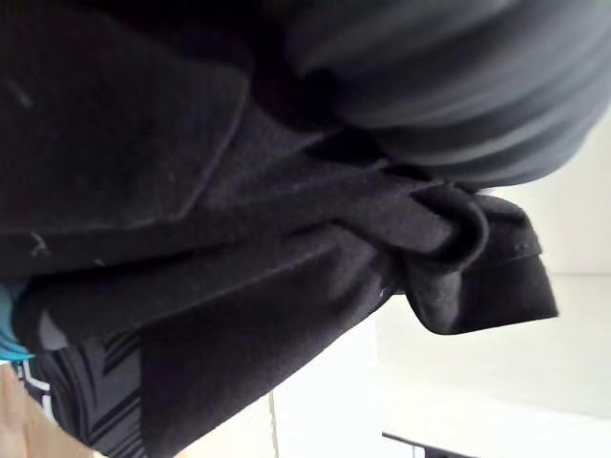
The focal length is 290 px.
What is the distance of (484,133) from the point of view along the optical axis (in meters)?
0.061

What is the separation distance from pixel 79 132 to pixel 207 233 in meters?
0.030

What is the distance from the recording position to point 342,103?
62 millimetres

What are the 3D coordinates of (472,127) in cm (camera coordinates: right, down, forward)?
(3.3, -2.3, 6.0)

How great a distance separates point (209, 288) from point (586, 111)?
9.6cm

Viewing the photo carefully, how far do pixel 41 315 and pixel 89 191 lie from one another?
0.034 meters

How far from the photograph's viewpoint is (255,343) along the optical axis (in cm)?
8.1

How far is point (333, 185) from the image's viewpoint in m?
0.070

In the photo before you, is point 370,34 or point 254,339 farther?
point 254,339

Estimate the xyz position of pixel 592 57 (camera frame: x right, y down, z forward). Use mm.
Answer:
(52, -34, 53)

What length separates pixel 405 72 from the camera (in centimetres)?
5.3

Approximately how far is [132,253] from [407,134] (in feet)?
0.220

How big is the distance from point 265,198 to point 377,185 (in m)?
0.028

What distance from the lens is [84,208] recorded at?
2.11 inches

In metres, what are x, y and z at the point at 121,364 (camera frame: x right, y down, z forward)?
(-0.058, 0.038, 0.088)

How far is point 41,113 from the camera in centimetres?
5.1

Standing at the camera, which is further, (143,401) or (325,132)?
(143,401)

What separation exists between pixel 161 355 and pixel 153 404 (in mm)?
21

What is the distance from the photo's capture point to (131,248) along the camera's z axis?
0.064m

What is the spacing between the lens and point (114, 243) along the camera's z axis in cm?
6.2
